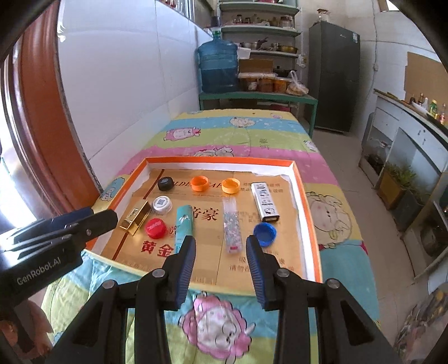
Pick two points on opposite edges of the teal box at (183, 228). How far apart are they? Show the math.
Physical size ≈ 2.4 cm
Opposite edges: (175, 228), (193, 229)
Size in pixels = sqrt((193 - 175)^2 + (229 - 228)^2) = 18 px
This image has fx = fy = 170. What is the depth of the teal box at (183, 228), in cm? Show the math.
Distance = focal length * physical size / size in pixels = 170 * 2.4 / 18 = 22.7 cm
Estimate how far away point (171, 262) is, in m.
0.09
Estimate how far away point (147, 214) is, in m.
0.26
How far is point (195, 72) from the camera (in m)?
0.88
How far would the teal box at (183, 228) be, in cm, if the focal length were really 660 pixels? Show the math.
Distance = focal length * physical size / size in pixels = 660 * 2.4 / 18 = 88.0 cm
